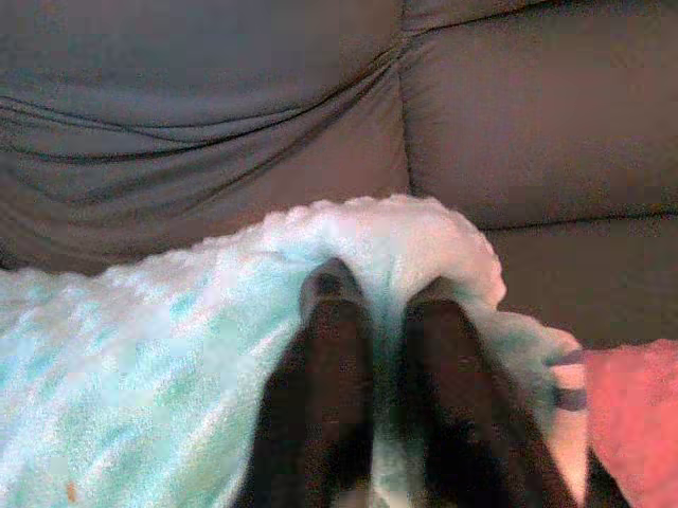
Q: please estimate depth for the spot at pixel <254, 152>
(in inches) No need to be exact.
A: Roughly 17 in.
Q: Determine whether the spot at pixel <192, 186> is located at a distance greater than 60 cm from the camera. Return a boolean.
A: False
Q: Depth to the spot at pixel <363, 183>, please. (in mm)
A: Roughly 466 mm.
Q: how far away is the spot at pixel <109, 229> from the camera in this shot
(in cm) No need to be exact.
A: Roughly 44 cm.
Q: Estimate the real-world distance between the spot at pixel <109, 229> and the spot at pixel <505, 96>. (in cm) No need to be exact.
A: Roughly 44 cm.
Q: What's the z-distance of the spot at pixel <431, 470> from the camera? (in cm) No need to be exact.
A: Roughly 6 cm.
